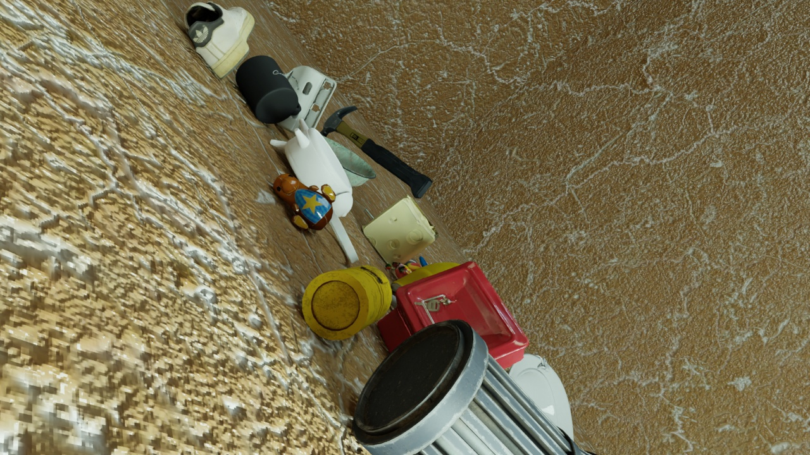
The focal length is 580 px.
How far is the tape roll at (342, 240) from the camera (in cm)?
86.1
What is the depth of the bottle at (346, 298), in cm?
65.5
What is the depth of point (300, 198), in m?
0.77
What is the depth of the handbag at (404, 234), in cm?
114.9
